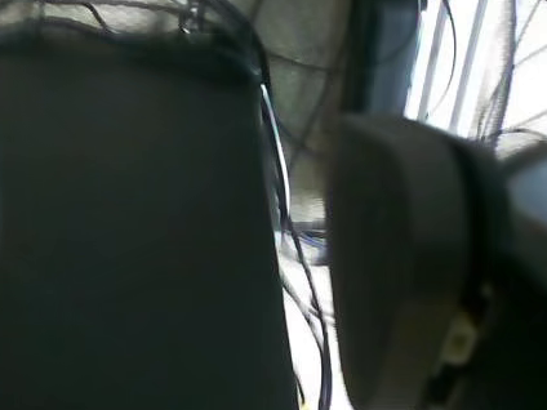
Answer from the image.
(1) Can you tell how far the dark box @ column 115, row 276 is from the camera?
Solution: Close to 0.341 metres.
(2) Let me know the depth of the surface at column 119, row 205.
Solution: Approximately 0.394 metres.
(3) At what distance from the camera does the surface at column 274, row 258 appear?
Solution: About 0.373 metres from the camera.
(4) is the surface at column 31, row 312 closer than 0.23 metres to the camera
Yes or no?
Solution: no
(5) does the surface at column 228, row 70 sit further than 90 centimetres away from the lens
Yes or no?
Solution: no
